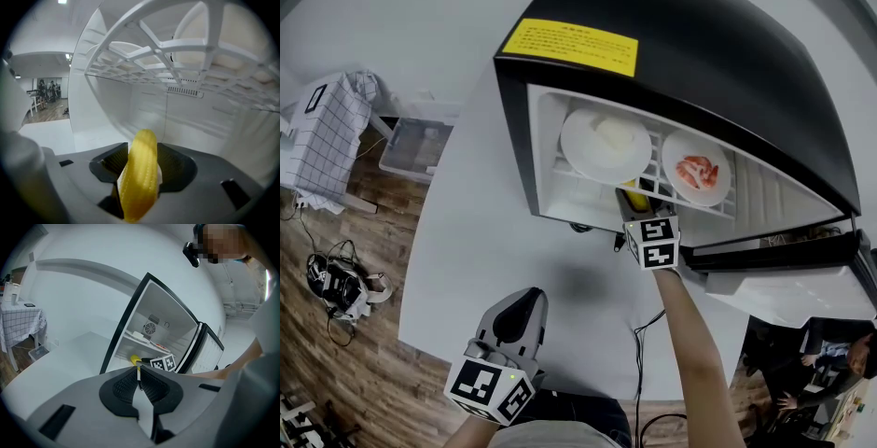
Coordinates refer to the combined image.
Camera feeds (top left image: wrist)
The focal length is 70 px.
In this photo, of the spot at (120, 144) and the spot at (109, 83), the one closer to the camera is the spot at (120, 144).
The photo places the spot at (128, 138) at a depth of 18.0 cm.
In this image, the spot at (104, 75) is behind the spot at (150, 147) by roughly 3.2 cm.
The z-distance from the camera to the spot at (83, 120) is 14.5 cm.
The actual distance between the spot at (138, 101) and the spot at (104, 75) is close to 13.2 cm.
Between the spot at (83, 120) and the spot at (150, 147), the distance is 18.3 cm.
The spot at (128, 138) lies at a distance from the spot at (109, 83) of about 16.8 cm.
